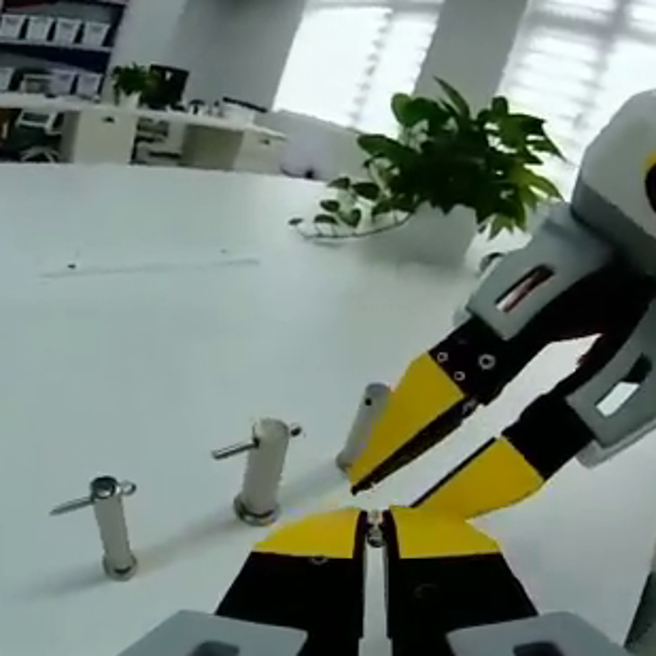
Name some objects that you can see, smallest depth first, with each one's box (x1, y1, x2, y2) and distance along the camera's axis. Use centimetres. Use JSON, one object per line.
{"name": "metal cylinder with pin", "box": [51, 476, 138, 580], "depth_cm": 14.6}
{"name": "metal cylinder with pin", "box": [212, 418, 301, 526], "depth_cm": 22.8}
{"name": "metal cylinder with pin", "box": [335, 382, 391, 473], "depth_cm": 27.3}
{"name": "green potted plant", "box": [312, 79, 560, 263], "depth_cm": 78.7}
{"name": "green potted plant", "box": [110, 64, 157, 108], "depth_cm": 267.0}
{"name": "black monitor", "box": [142, 64, 189, 108], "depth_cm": 306.3}

